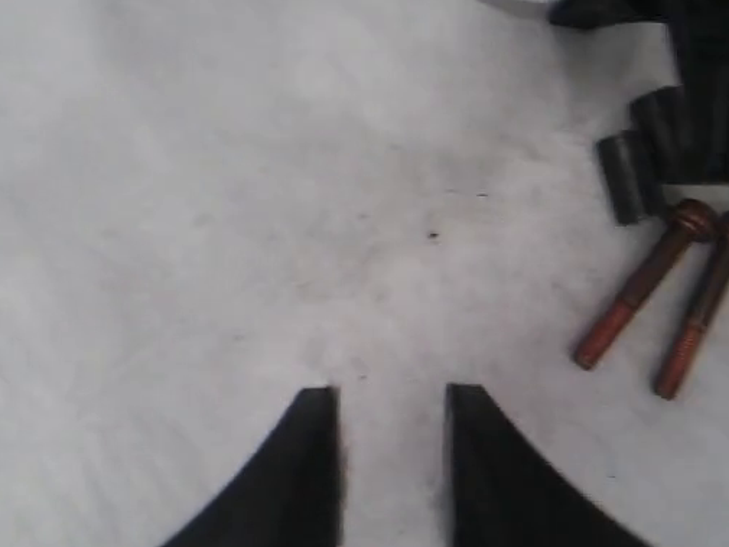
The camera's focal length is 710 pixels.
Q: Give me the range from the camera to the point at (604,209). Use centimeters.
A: 26.2 cm
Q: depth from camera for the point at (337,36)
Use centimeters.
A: 25.5 cm
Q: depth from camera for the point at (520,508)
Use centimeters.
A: 8.0 cm
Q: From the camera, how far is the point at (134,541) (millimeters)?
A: 233 mm
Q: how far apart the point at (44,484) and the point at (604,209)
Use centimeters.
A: 21.1 cm
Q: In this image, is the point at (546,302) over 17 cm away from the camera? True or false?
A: True
